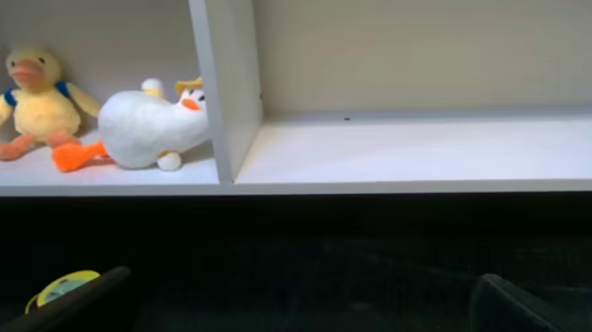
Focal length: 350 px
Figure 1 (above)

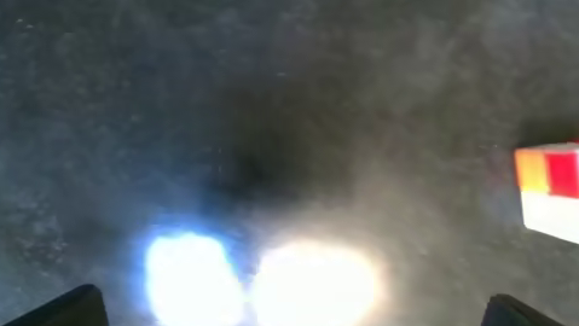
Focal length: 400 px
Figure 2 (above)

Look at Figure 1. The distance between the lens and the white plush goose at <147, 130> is 32.5cm.
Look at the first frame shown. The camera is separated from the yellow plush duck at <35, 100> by 40.5cm.
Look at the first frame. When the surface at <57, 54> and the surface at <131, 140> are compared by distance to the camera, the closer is the surface at <131, 140>.
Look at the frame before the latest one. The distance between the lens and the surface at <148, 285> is 33.0cm.
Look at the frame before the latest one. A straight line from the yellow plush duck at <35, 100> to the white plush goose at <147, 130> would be 18.4cm long.
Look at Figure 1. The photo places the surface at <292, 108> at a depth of 46.8cm.
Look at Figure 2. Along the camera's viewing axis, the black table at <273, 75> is 23.3cm out.
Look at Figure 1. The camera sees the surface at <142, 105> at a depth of 32.8cm.
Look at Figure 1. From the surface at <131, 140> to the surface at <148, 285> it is 13.6cm.
